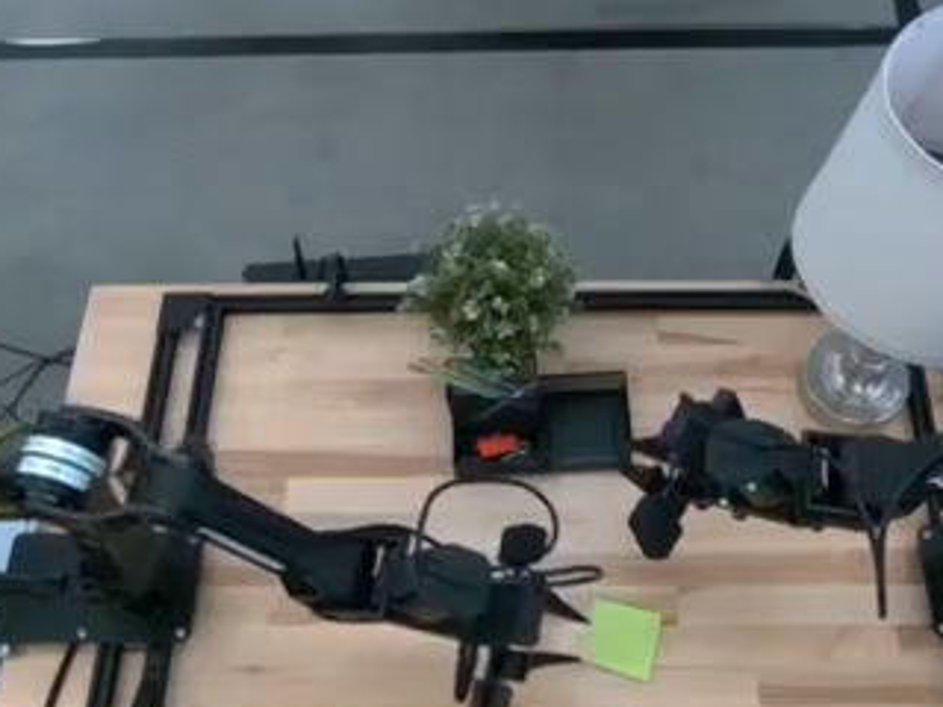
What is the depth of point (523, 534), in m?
0.901
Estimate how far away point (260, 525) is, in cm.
75.3
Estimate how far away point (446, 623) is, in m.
0.855
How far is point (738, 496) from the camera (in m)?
0.862
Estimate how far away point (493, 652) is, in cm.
88.8
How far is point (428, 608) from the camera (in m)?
0.787
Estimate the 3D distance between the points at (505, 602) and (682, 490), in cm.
20.3
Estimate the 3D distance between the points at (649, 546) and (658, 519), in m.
0.032
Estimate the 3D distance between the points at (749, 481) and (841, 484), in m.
0.088
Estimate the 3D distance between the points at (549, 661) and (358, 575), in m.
0.209
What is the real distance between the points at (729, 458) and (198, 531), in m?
0.429
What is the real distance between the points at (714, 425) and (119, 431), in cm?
50.5
